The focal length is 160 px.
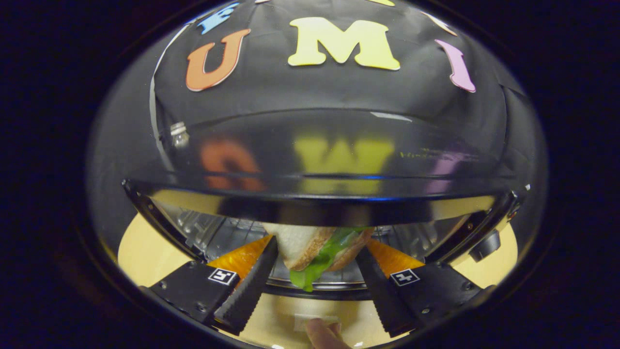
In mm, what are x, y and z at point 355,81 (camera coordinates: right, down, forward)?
(135, -337, 382)

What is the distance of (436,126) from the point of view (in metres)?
0.413

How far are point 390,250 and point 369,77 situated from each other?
0.514 meters

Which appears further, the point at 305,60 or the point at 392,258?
the point at 305,60

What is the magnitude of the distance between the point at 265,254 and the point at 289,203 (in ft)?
0.238

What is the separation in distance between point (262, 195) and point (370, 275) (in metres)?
0.094

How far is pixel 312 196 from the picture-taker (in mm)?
63

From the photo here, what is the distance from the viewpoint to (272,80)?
1.297 ft

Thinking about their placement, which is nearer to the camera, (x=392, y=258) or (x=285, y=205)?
(x=285, y=205)

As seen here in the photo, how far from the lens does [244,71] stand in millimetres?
366

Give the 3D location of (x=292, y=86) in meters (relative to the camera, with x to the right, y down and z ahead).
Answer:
(-0.058, -0.323, 0.406)

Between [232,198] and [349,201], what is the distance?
53 mm

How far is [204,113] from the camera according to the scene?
425 millimetres

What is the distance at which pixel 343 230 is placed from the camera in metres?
0.103

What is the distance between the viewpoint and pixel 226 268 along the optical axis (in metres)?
0.074

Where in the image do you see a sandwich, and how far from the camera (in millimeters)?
(310, 238), 106 millimeters

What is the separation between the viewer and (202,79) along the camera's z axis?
34.7 cm
